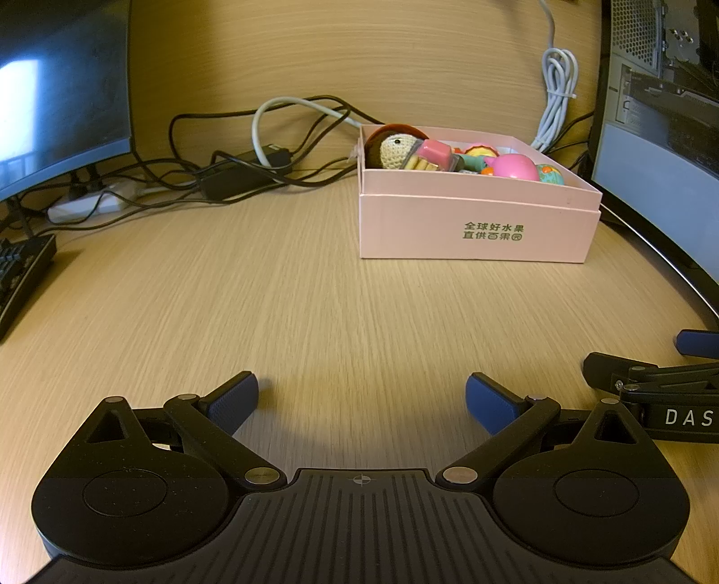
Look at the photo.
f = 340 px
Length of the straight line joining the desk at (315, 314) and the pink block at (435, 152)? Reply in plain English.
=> approx 16.6 cm
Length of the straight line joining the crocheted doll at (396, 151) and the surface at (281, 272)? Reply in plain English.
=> approx 15.2 cm
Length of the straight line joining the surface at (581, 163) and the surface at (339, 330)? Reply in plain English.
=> approx 40.7 cm
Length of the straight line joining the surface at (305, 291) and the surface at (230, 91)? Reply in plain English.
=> approx 33.1 cm
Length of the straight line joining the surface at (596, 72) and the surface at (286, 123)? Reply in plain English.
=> approx 45.3 cm
